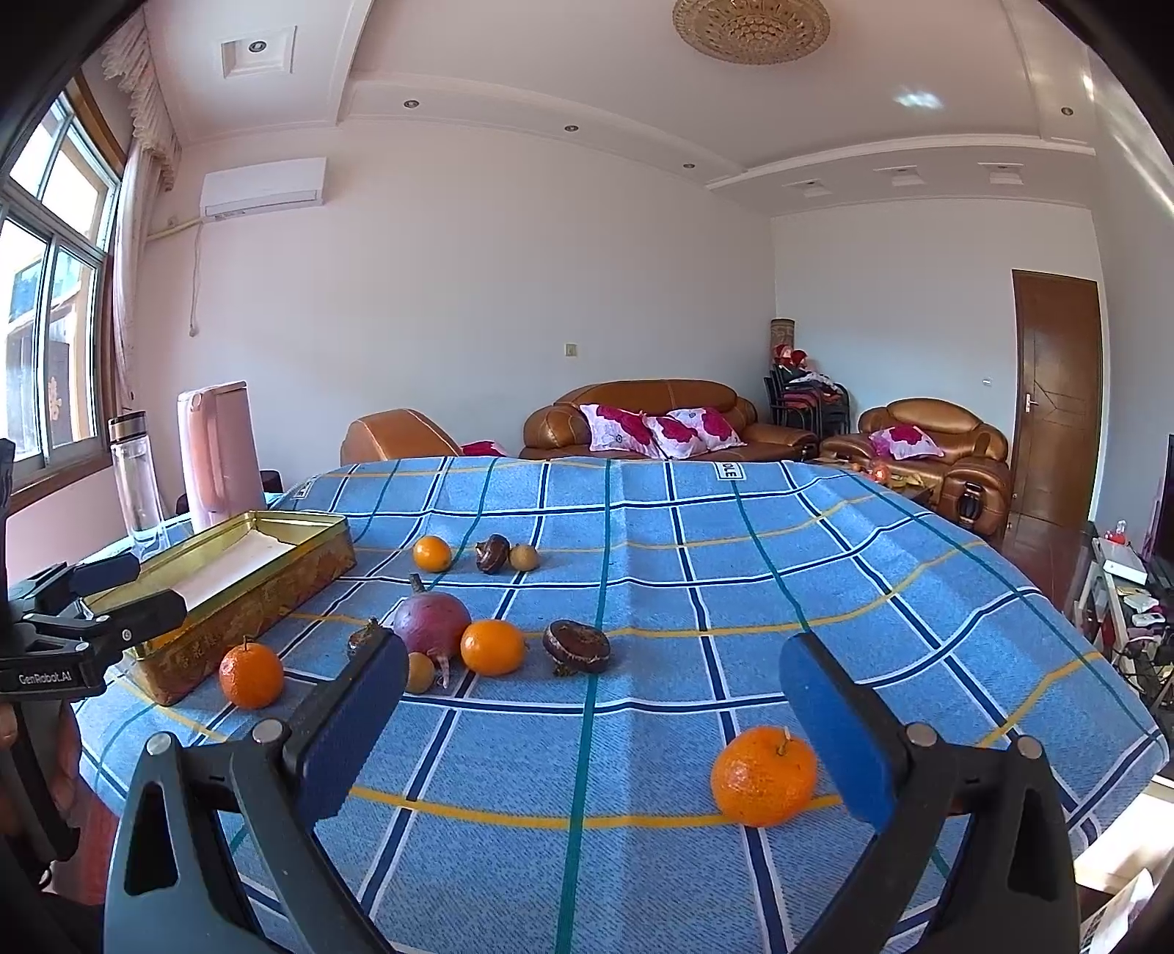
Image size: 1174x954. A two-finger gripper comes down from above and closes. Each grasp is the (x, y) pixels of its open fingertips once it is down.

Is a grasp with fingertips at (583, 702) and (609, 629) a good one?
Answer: Yes

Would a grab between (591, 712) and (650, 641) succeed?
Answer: No

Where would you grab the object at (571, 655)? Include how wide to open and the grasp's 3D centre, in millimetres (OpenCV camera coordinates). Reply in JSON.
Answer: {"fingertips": [[543, 693], [609, 630]], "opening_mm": 77, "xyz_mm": [-8, 97, 274]}

